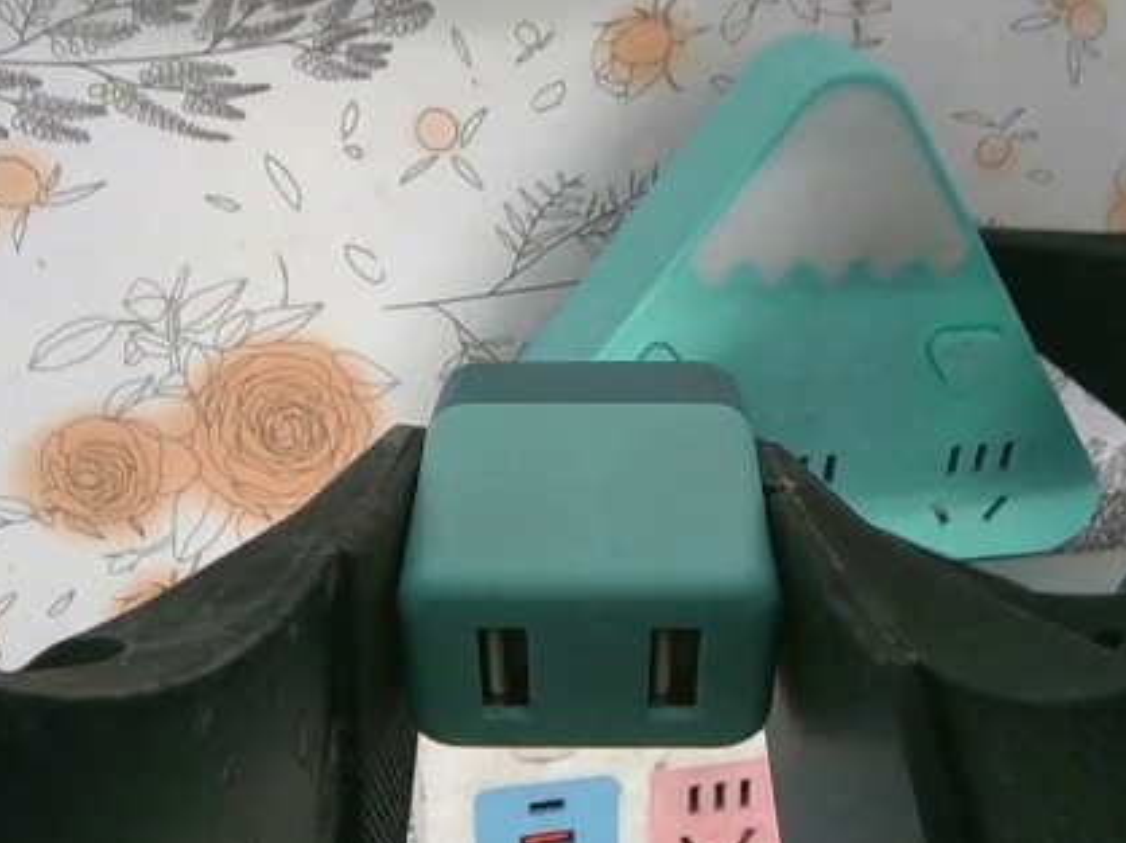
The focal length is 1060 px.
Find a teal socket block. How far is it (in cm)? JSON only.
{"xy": [585, 588], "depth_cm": 10.9}
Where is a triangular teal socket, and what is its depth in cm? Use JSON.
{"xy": [801, 254], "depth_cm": 20.6}
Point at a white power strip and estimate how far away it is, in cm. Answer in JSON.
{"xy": [448, 771], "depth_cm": 24.0}
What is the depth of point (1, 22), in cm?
21.3
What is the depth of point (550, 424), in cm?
12.9
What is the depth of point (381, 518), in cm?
11.0
